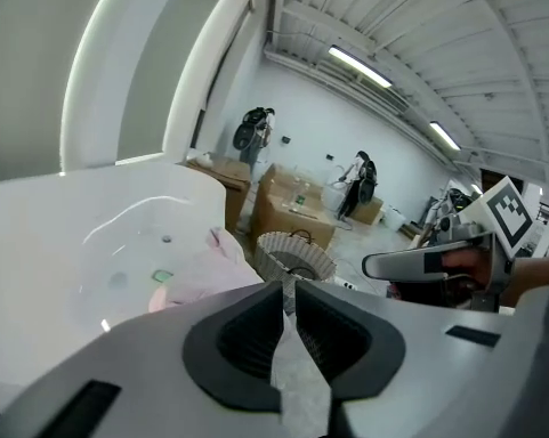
Question: Is point (405, 269) farther from the camera than point (389, 120)? Write 1 for yes and 0 for no.
Answer: 0

Question: Please tell me the depth of point (179, 102) as seen from the camera. Tell me briefly.
Answer: Around 3.9ft.

Question: Give the depth of point (398, 113) relative to the camera. Tell me briefly.
Answer: The camera is 8.9ft from point (398, 113).

Question: What's the camera depth reading for point (206, 112)? Tell me briefly.
Answer: Roughly 6.3ft.

